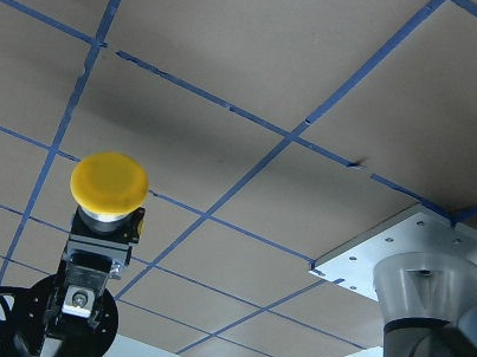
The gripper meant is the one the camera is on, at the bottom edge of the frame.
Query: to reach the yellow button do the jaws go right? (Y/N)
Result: N
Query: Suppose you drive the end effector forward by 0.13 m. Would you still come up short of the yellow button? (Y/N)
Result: Y
